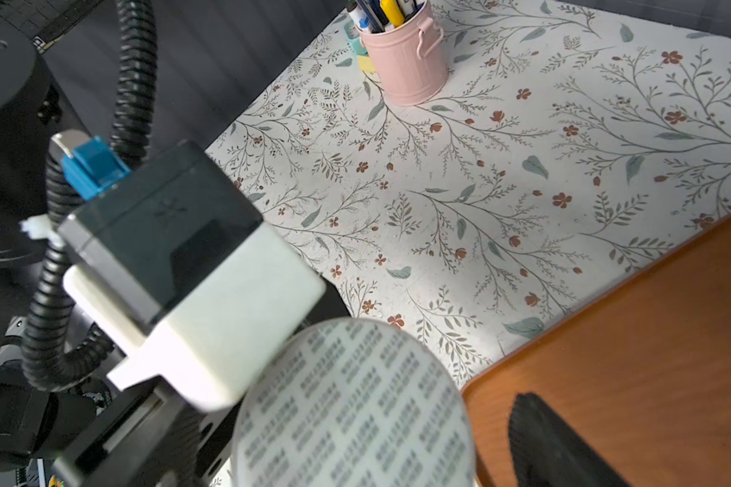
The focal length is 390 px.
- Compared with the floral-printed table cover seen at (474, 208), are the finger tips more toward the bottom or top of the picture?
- Bottom.
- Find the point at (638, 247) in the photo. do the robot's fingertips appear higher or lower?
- Lower.
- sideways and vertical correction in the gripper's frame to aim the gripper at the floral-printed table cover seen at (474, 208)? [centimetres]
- 12.2 cm to the right and 11.0 cm down.
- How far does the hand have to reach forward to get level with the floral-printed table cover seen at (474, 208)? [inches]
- 12.1 in.
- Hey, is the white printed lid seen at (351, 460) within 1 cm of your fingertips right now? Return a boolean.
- False
